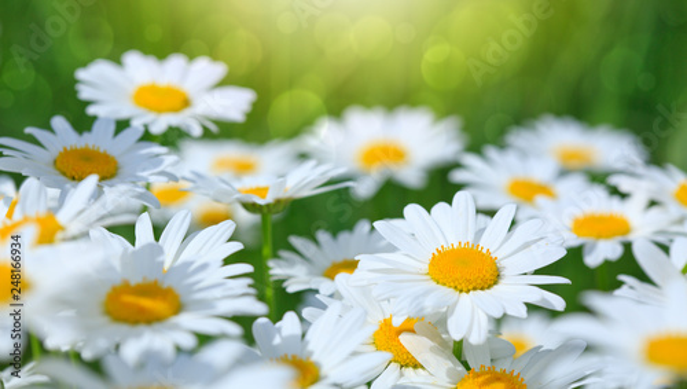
How much extra depth does the green stem located at (265, 267) have over the daisy flower located at (143, 304)? Roughly is fine.
8 centimeters.
Which one is closer to the lens, pixel (89, 314) or pixel (682, 186), in this image?
Pixel (89, 314).
How far back from the lens is the yellow pollen disc located at (142, 303)? Roughly is fine.
26 centimeters.
Which object has the greater depth, pixel (525, 180) or pixel (642, 333)?
Pixel (525, 180).
